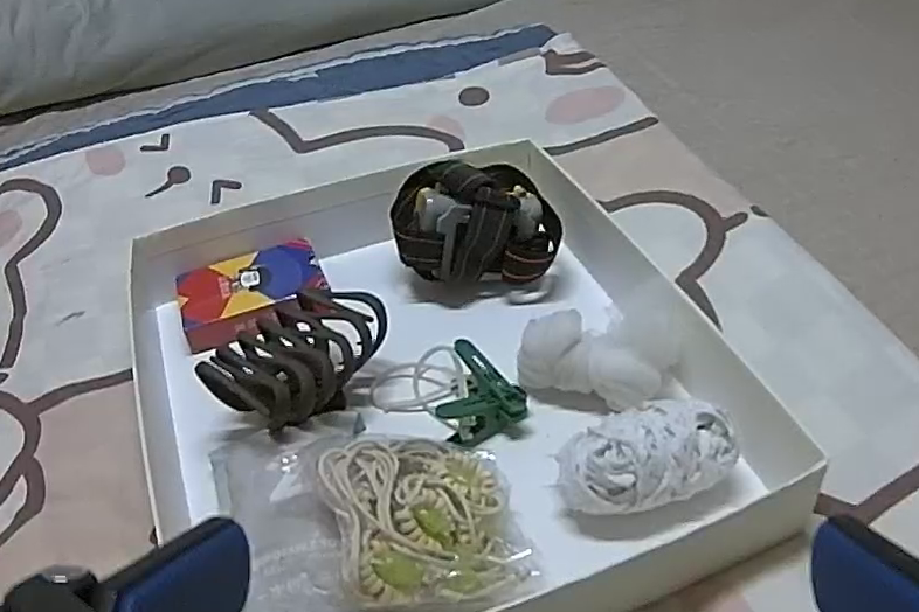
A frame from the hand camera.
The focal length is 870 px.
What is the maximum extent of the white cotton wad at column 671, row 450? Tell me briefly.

It measures roughly 8.3 centimeters.

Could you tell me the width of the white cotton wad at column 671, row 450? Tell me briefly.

It measures about 4.5 centimeters.

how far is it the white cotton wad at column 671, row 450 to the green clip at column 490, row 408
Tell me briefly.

They're about 9.7 centimeters apart.

